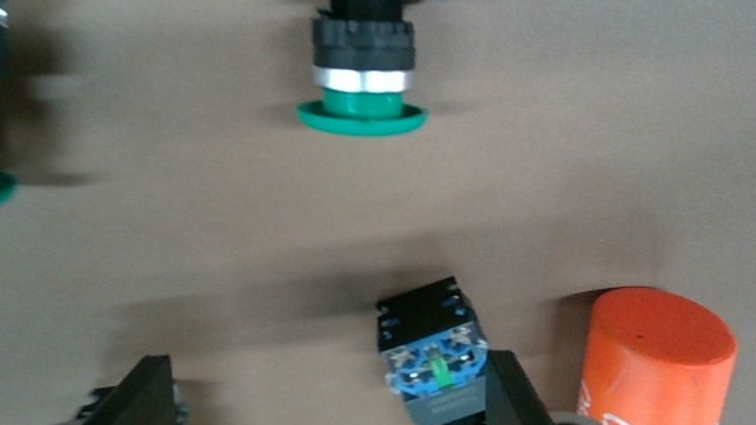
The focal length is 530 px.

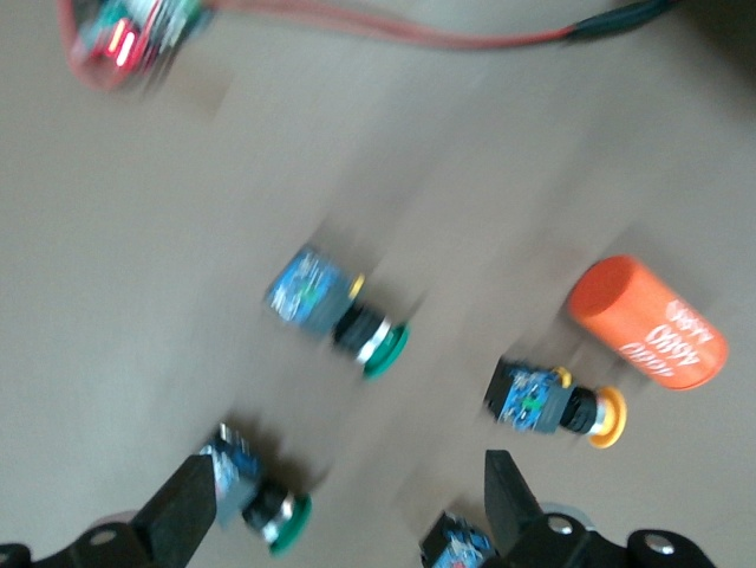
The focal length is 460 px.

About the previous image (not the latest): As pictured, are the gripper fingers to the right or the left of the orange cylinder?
Left

